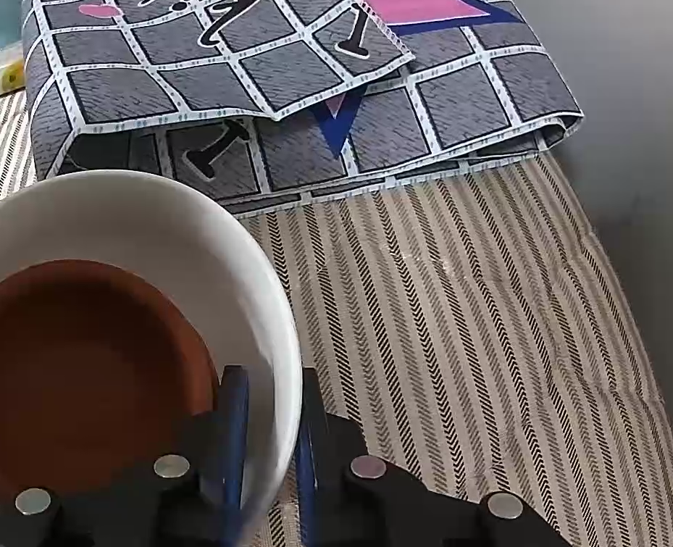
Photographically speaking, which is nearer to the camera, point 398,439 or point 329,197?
point 398,439

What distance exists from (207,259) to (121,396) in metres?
0.04

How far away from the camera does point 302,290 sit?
0.17 meters

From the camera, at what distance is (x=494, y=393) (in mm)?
153

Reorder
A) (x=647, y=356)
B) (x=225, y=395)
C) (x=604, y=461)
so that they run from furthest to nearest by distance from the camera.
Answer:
(x=647, y=356) > (x=604, y=461) > (x=225, y=395)

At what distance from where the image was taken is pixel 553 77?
0.584 feet

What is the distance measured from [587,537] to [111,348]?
176mm

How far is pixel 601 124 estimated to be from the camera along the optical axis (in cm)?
30.1

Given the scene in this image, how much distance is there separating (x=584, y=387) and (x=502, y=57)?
149 mm

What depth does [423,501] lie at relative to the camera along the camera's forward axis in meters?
0.07

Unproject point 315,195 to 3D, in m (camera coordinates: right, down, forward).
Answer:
(-0.009, -0.033, 0.188)

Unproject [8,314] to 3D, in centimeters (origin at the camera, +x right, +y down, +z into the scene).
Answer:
(-8.4, 1.1, 9.3)

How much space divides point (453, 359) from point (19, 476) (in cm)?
14.6

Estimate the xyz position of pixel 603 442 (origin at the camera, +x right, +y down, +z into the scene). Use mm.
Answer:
(109, 66, 146)

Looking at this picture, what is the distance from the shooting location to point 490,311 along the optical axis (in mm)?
170

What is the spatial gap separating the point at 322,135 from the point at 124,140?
85 mm

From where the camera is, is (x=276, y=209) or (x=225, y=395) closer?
(x=225, y=395)

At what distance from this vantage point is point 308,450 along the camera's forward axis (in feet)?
0.28

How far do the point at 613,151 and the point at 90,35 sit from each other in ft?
1.18

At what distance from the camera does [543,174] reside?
209 millimetres

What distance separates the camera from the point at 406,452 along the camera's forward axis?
141 mm

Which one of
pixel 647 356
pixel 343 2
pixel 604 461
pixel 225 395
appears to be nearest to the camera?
pixel 225 395

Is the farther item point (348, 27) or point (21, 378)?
point (348, 27)
